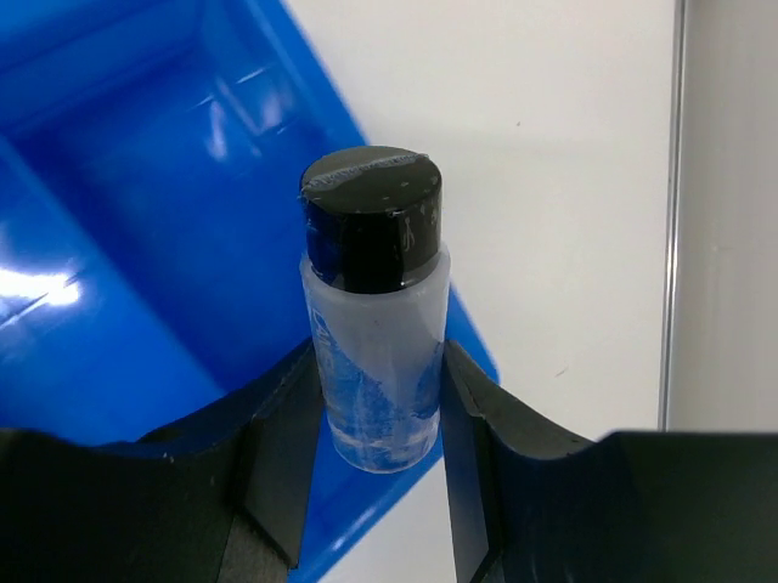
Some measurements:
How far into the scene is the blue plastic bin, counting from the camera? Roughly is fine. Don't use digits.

Two hundred four millimetres.

